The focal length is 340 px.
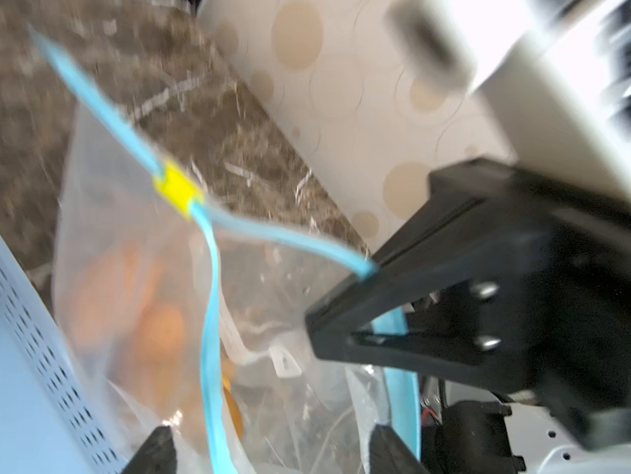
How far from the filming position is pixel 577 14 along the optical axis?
9.6 centimetres

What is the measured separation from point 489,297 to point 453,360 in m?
0.03

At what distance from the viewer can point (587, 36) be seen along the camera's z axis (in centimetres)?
9.9

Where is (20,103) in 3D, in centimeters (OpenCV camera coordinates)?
(-30.5, -13.0, 32.0)

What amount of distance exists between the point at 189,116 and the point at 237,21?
293 millimetres

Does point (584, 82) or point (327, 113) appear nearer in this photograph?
point (584, 82)

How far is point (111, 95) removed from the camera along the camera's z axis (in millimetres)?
401

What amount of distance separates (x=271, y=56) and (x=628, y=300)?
26.50 inches

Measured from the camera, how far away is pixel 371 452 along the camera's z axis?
94mm

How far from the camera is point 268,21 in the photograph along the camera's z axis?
0.64m

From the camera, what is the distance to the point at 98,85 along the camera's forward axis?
394mm

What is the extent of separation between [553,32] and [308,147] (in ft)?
2.05

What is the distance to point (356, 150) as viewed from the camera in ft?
2.19

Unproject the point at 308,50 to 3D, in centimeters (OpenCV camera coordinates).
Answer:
(-1.8, -31.3, 63.0)

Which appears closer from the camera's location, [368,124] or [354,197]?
[368,124]

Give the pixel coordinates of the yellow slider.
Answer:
(176, 191)

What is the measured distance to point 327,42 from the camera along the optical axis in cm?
61.1

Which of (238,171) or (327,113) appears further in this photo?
(327,113)
